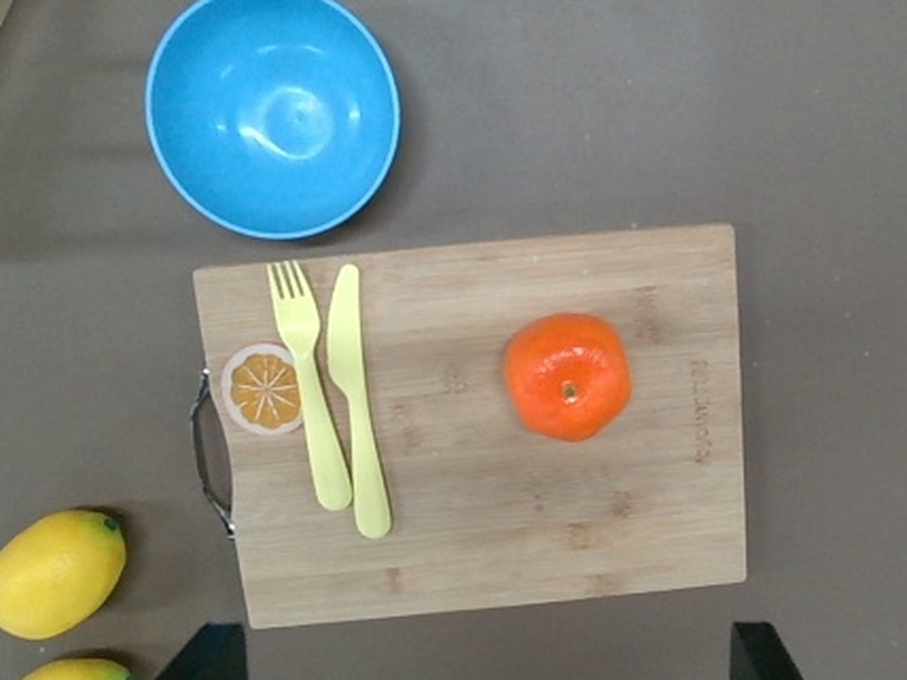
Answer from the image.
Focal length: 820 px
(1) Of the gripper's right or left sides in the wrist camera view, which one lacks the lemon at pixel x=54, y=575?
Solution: right
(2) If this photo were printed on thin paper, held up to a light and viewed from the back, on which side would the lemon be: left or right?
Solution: right
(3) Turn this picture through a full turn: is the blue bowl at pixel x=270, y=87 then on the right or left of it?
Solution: left
